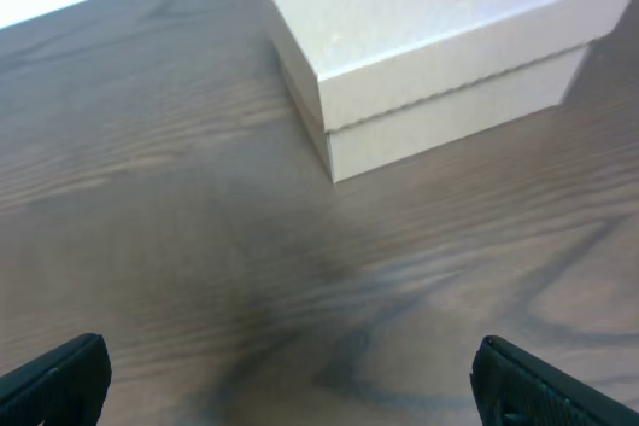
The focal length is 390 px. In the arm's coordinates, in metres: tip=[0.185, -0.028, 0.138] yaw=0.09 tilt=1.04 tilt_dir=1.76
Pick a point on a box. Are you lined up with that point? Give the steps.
Box: pixel (411, 71)
Going straight down, the gripper lands at: (329, 419)
Offset right in the picture ≈ 0.064 m
Offset up in the picture ≈ 0.176 m
Picture right, in the arm's axes = (cos(yaw), sin(yaw)) = (cos(0.09), sin(0.09)) = (0.996, 0.090)
Picture up, in the arm's axes = (-sin(yaw), cos(yaw)) = (-0.090, 0.996)
Move = offset right · picture right + offset up · picture up = 0.064 · (0.996, 0.090) + 0.176 · (-0.090, 0.996) = (0.048, 0.181) m
Goal = tip + move = (0.185, -0.028) + (0.048, 0.181) = (0.233, 0.153) m
Length of the move = √(0.048² + 0.181²) = 0.187 m
Lined up (within 0.02 m)? 0.187 ≥ 0.02, so no
